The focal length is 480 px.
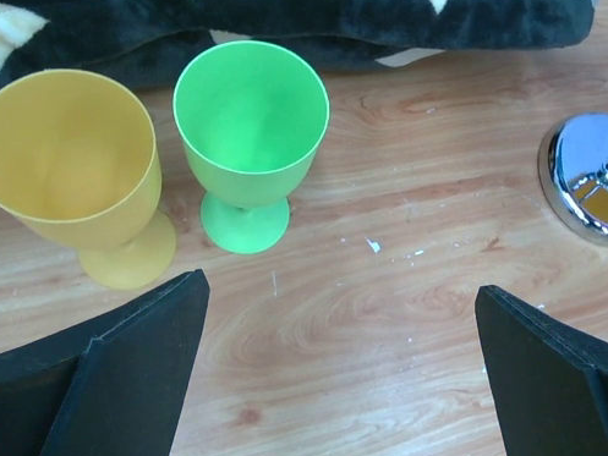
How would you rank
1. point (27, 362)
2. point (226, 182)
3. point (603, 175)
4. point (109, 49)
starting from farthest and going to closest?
point (603, 175)
point (109, 49)
point (226, 182)
point (27, 362)

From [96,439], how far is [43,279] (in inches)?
13.07

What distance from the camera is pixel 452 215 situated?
1.453 feet

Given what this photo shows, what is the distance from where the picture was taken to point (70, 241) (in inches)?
10.10

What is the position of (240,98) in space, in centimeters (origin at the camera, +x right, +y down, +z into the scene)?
(-4.0, -8.4, 31.3)

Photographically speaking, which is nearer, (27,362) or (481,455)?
(27,362)

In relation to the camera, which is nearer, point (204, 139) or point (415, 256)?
point (204, 139)

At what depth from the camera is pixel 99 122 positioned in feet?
0.947

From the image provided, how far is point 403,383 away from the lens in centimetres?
38.7

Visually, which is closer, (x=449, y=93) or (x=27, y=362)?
(x=27, y=362)

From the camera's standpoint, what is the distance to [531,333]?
102 millimetres

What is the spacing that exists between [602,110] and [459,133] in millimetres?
188

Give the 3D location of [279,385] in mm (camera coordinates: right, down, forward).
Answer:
(-19, 123, 375)

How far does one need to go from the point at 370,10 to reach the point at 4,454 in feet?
1.123

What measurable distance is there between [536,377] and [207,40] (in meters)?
0.344

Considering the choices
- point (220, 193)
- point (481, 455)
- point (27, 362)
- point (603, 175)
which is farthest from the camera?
point (603, 175)

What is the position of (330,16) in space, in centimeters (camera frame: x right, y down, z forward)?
(2.0, -15.1, 34.1)

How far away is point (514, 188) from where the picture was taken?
462mm

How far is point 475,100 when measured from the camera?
491 mm

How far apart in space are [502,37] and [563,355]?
0.334m

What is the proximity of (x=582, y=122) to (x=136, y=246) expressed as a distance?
448 millimetres

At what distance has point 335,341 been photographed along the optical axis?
1.283 ft

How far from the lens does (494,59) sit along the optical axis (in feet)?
1.682
